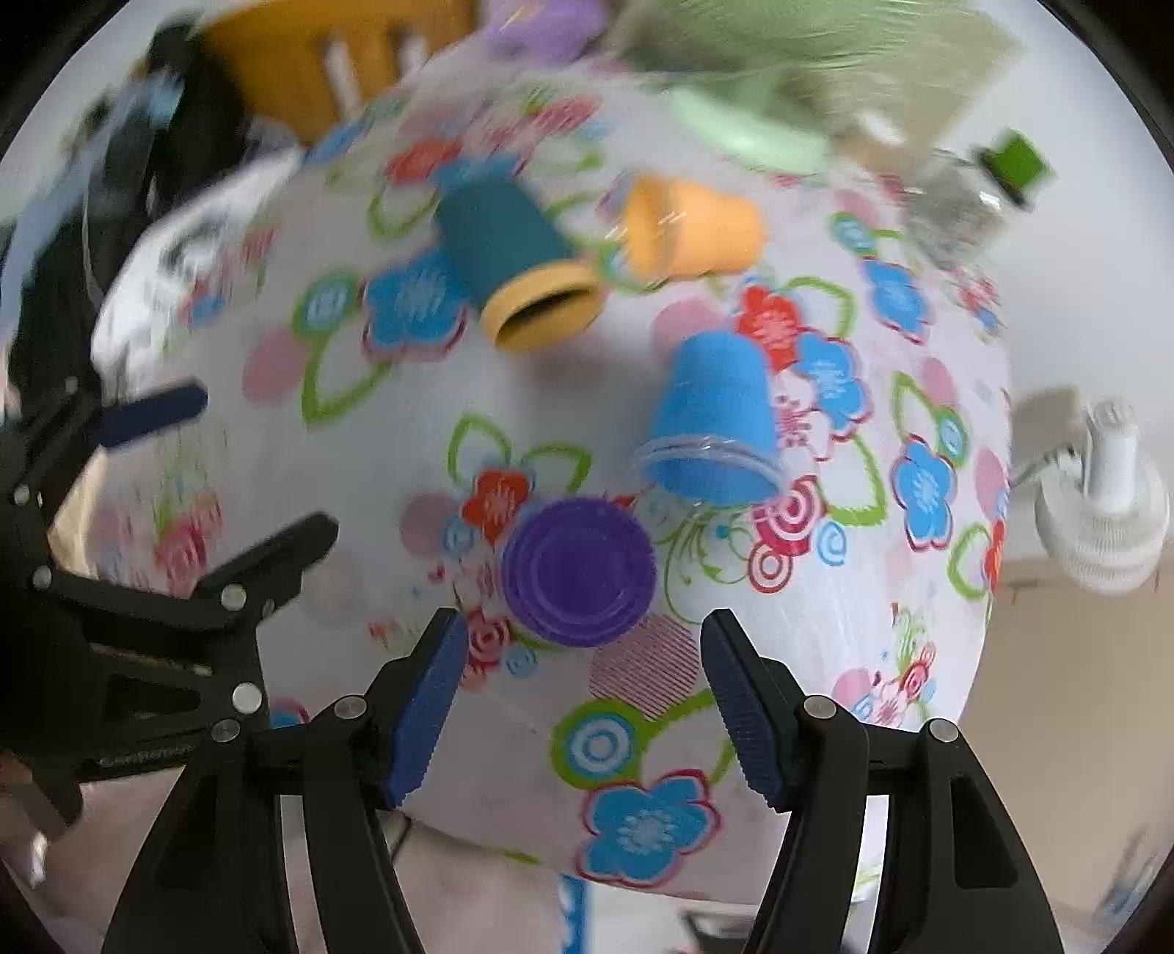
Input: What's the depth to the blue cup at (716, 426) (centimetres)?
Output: 18.1 cm
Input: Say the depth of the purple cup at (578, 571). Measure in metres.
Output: 0.157 m
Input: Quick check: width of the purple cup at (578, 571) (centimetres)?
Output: 5.5 cm
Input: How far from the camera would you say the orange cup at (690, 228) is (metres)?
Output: 0.208 m
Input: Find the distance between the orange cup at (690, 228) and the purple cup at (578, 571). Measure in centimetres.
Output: 19.0 cm
